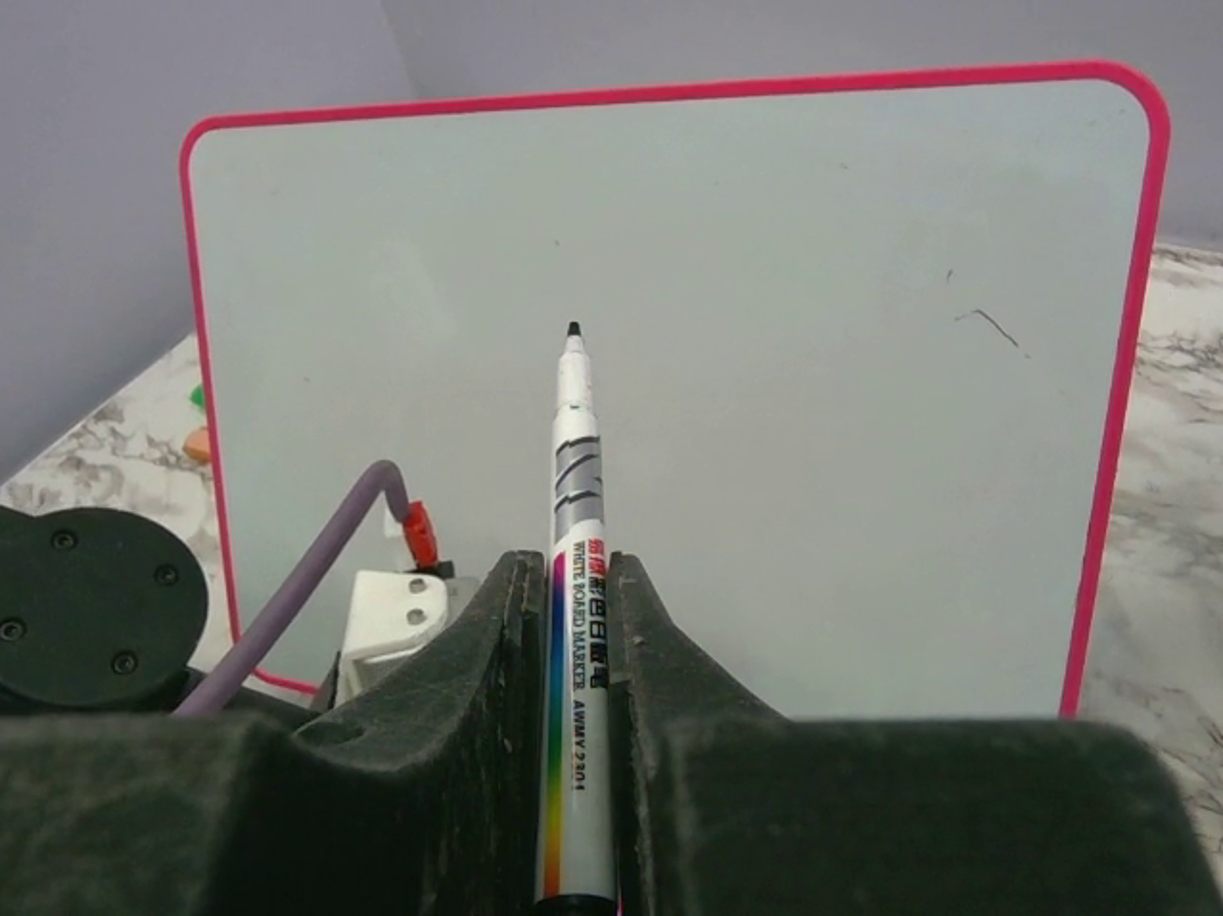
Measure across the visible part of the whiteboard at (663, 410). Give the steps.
Actual size ≈ 41.6 cm
Edges: (213, 436), (1126, 385)
Size in the image = √((1126 - 213)² + (436 - 385)²) = 914 px
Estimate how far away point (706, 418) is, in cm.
34.3
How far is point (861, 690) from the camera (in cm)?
34.6
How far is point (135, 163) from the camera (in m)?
0.735
